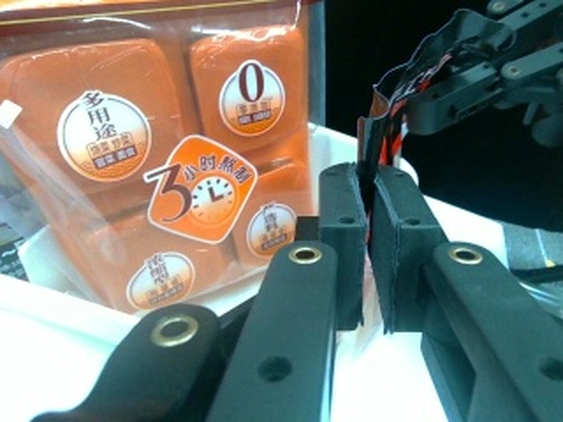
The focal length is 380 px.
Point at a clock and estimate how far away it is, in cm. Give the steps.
Pixel: (215, 197)
Opposite edges: (212, 176), (212, 224)
Span in the image = 224 − 176 = 48 px
True span ≈ 2.6 cm
Depth = focal length × true span / span in the image = 380 × 2.6 / 48 = 20.6 cm
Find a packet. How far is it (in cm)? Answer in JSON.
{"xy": [136, 97], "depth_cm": 15.7}
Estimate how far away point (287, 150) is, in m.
0.219
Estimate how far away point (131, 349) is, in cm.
5.6
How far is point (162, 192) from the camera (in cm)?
17.9
